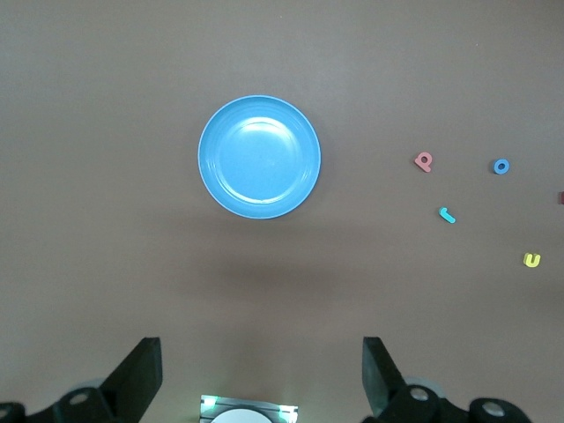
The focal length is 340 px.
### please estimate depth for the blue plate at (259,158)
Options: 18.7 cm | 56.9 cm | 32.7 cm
56.9 cm

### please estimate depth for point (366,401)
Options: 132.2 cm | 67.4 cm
67.4 cm

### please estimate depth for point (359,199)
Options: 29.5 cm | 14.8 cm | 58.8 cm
58.8 cm

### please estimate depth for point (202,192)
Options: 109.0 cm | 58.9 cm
58.9 cm

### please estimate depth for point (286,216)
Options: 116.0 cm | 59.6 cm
59.6 cm

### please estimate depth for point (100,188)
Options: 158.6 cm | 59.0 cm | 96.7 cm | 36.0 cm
59.0 cm

